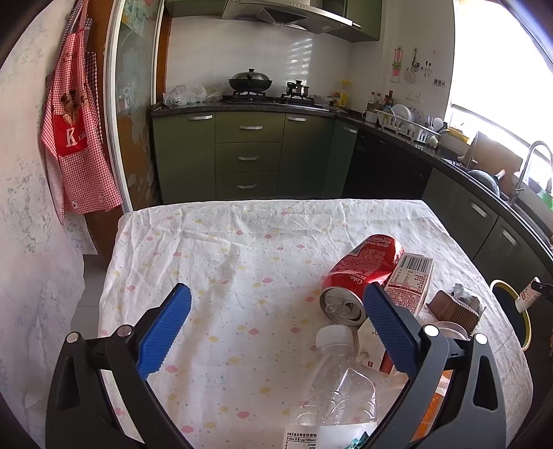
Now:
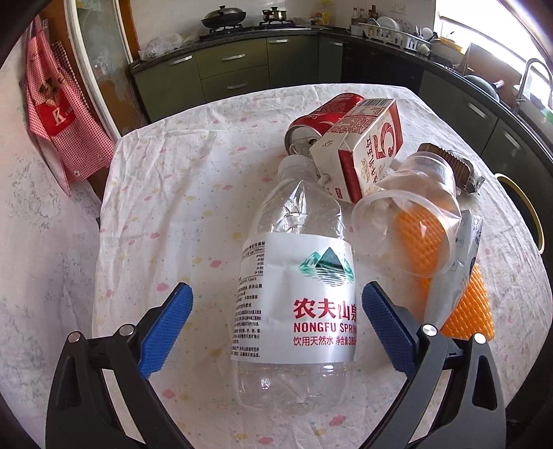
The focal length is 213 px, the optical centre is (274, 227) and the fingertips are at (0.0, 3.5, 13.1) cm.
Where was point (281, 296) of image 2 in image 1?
out of view
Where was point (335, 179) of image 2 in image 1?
[372, 357]
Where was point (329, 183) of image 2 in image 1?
[365, 359]
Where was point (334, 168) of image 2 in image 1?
[376, 352]
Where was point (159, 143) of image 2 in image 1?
[173, 242]
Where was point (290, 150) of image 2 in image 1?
[326, 308]
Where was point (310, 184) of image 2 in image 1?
[353, 370]
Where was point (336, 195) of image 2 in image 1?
[368, 367]
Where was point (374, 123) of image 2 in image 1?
[419, 303]
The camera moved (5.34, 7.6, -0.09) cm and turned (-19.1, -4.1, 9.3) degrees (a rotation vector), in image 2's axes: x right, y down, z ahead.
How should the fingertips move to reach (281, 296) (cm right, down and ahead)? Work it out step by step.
Match in image 1: out of view, so can't triangulate
Depth ≈ 9.2 cm
Right of the camera = (x - centre x) × depth / focal length = (281 - 274) × 9.2 / 213 = 0.3 cm
Down from the camera = (y - centre y) × depth / focal length = (296 - 227) × 9.2 / 213 = 3.0 cm
From the fingertips = (right, down, depth) - fingertips = (0.3, 3.0, 9.2) - (0.0, 3.5, 13.1) = (0.3, -0.5, -3.9) cm
Between the fingers? maybe
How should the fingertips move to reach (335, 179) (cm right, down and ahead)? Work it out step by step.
Match in image 1: (372, 357)
Lens distortion: too large to triangulate
Depth ≈ 14.8 cm
Right of the camera ≈ 4.4 cm
Down from the camera ≈ -3.5 cm
From the fingertips = (right, down, depth) - fingertips = (4.4, -3.5, 14.8) - (0.0, 3.5, 13.1) = (4.4, -7.0, 1.7) cm
Between the fingers? no
